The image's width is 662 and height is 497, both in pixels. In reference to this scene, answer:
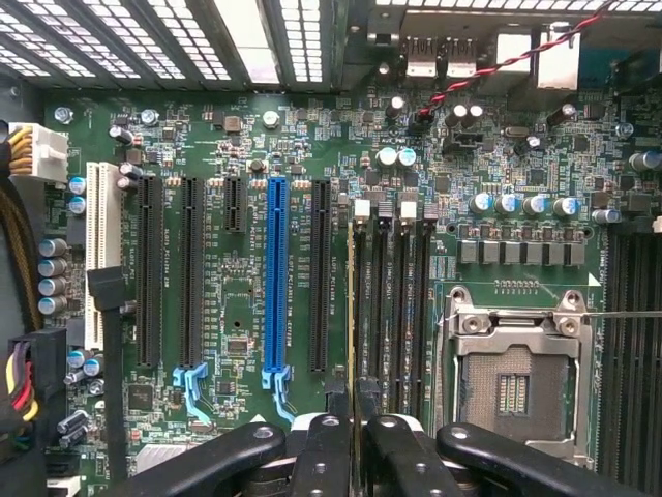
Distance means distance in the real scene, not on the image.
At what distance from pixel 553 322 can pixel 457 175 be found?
8.4 centimetres

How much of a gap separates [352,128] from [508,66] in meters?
0.07

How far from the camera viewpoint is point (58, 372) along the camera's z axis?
0.19 meters

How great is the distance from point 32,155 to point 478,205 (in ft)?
0.65

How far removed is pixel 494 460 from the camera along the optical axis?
0.09 meters

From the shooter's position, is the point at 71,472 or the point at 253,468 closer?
the point at 253,468

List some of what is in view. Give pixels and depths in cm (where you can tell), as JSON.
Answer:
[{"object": "motherboard", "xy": [260, 155], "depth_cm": 19.6}, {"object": "open processor socket", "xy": [514, 388], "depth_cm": 19.7}, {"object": "ram", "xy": [352, 312]}]

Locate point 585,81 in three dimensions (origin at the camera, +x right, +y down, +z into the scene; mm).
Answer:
(123, -83, 193)

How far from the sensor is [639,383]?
19.7 centimetres

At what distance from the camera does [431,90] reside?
0.19m

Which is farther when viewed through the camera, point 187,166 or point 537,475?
point 187,166

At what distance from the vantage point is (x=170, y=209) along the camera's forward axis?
197 millimetres

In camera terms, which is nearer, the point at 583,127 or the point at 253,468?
the point at 253,468

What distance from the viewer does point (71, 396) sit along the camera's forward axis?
0.20m

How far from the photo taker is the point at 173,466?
84 millimetres

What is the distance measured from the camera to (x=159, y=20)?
0.439ft

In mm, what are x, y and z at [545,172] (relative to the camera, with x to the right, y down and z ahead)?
(105, -39, 196)

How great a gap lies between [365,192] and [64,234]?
0.486 feet
